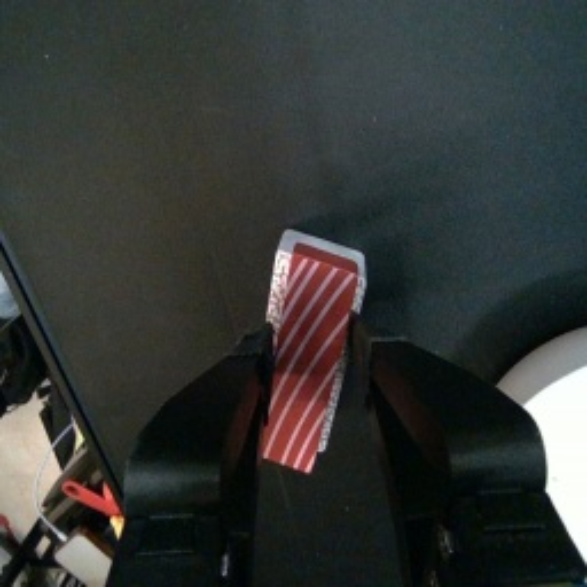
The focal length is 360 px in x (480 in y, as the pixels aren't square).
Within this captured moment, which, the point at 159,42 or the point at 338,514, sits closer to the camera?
the point at 159,42

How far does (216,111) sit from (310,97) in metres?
0.04

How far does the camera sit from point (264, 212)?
0.15 metres

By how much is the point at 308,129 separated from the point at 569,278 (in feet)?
0.37

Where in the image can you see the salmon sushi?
(312, 345)

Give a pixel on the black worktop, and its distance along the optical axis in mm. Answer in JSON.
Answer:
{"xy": [207, 138], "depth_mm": 147}

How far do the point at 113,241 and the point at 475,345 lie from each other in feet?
0.55

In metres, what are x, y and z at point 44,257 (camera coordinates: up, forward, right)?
(0.012, 0.174, -0.123)

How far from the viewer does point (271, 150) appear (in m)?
0.14

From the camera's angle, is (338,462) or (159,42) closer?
(159,42)

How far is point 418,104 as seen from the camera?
13.3 cm

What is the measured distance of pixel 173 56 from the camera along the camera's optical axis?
0.457 feet

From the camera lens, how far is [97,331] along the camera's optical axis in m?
0.18

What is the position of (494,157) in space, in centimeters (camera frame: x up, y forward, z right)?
(3.8, 13.4, 7.5)

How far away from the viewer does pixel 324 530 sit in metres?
0.20

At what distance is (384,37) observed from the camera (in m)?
0.13

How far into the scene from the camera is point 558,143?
13.1cm

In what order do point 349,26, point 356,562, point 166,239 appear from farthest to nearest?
point 356,562 → point 166,239 → point 349,26

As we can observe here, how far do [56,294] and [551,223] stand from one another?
225mm
